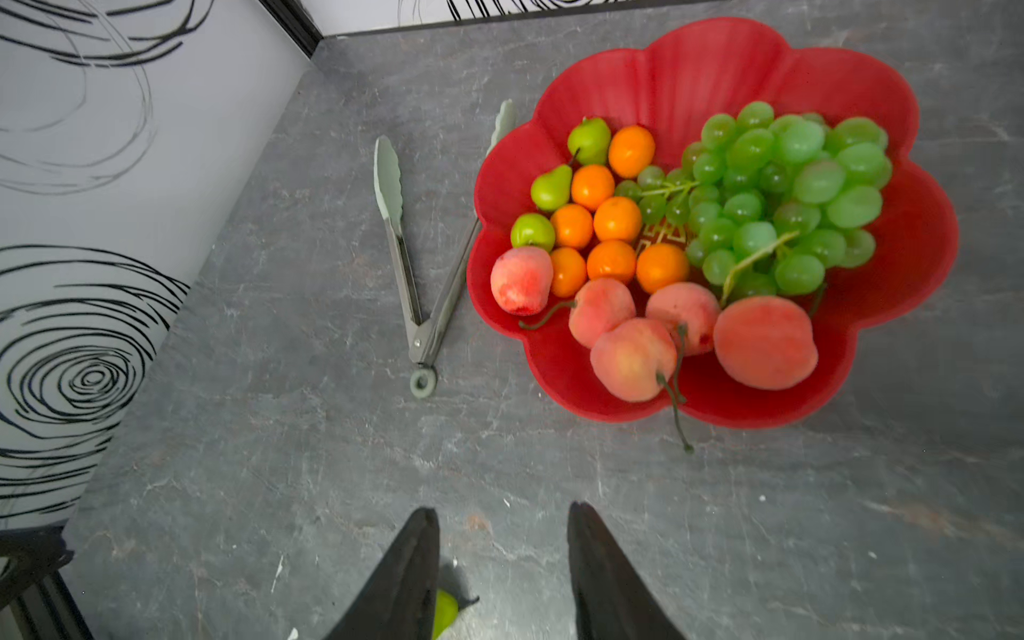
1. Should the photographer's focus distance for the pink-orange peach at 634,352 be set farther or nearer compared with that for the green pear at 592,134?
nearer
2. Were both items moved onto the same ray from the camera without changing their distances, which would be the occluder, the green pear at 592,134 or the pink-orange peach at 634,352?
the pink-orange peach
